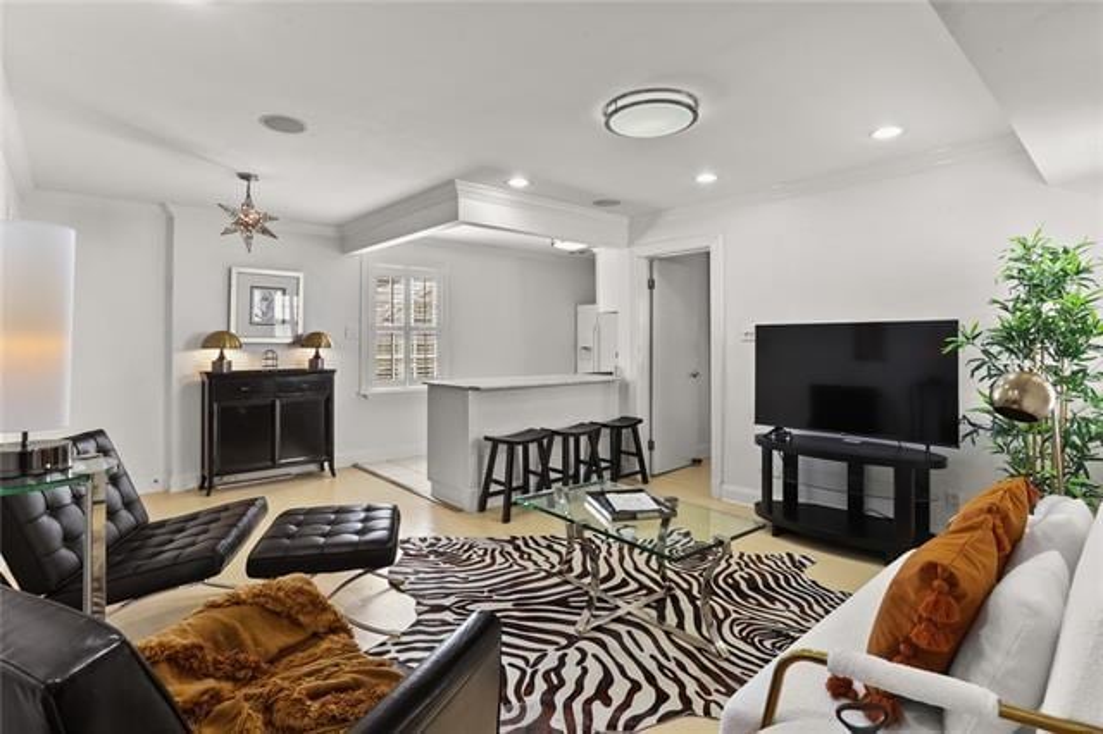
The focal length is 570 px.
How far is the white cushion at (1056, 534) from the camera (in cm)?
154.2
